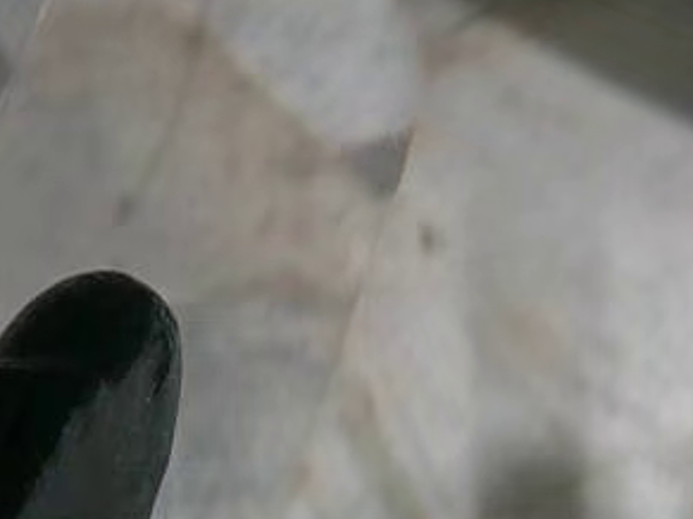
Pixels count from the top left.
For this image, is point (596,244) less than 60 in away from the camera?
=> Yep.
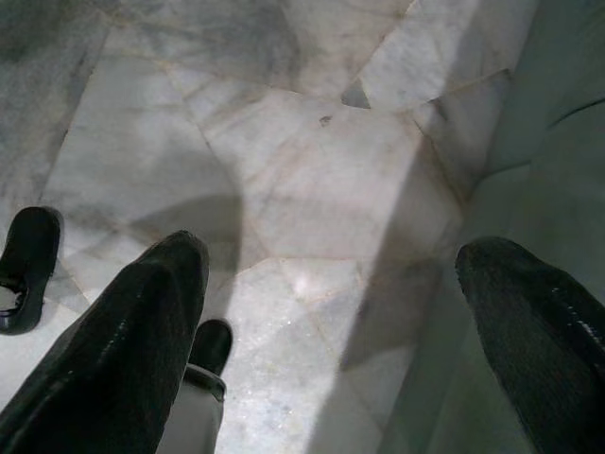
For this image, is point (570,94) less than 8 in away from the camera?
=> Nope.
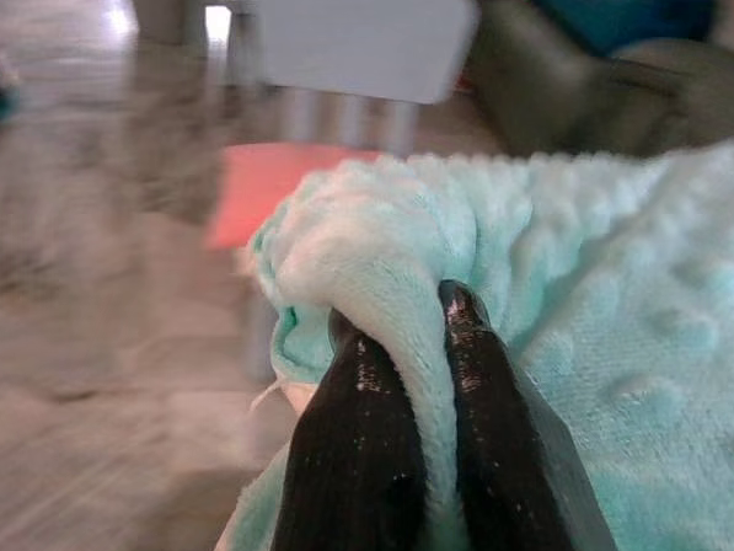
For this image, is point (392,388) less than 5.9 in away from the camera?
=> Yep.
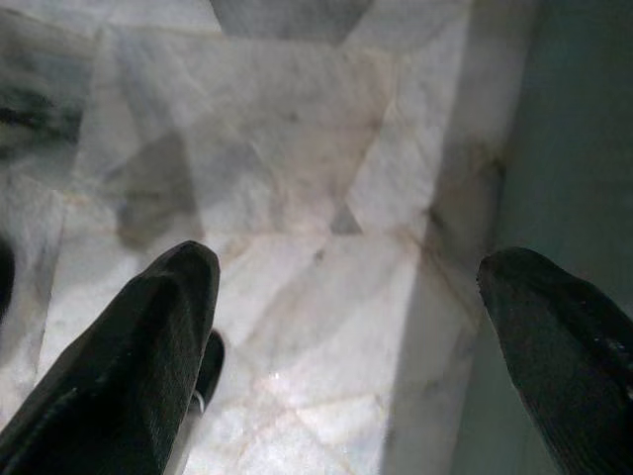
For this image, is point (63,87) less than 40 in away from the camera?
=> Yep.
